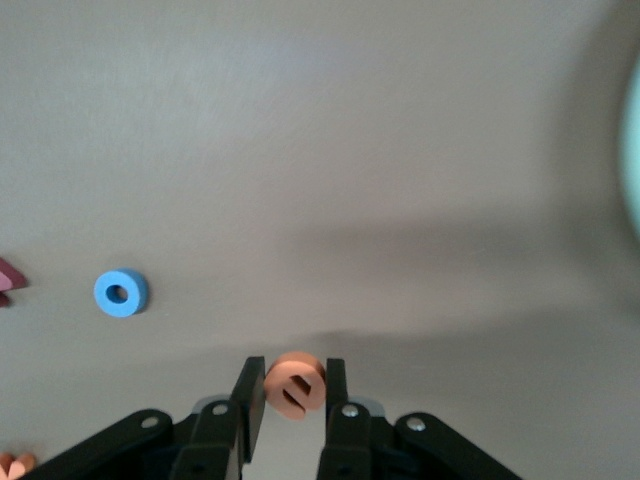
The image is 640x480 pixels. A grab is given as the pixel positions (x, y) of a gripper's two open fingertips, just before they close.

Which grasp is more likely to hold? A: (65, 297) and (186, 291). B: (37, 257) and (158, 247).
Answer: A

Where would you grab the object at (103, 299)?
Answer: [[99, 251], [148, 328]]

